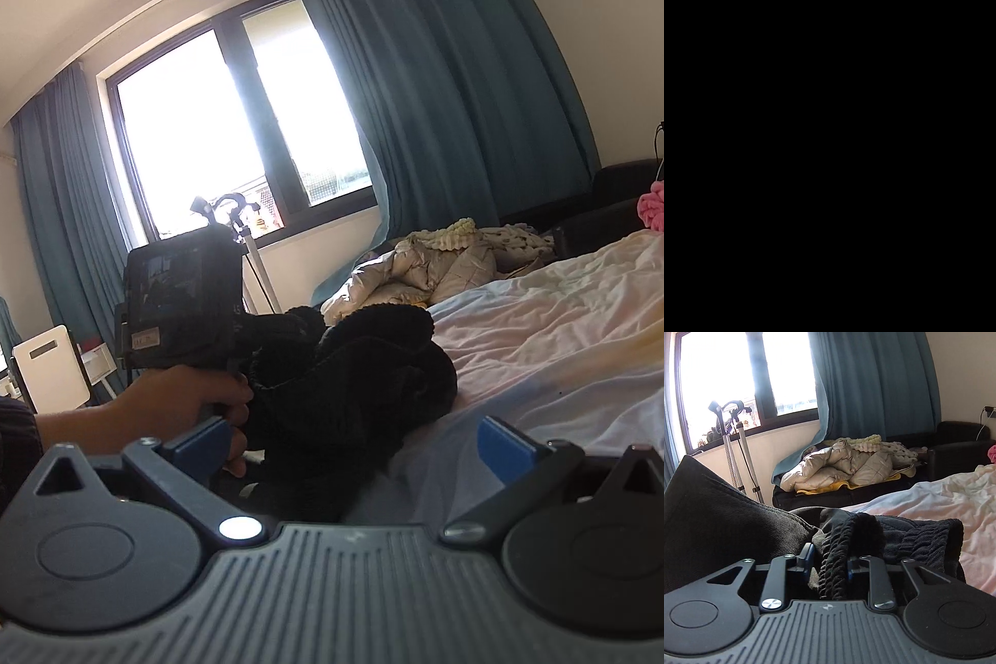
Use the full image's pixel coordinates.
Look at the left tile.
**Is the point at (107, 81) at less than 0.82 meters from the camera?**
no

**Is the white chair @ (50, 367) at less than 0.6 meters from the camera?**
no

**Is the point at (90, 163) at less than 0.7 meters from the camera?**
no

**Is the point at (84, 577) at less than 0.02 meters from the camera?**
no

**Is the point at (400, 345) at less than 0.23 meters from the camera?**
no

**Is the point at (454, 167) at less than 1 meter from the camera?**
no

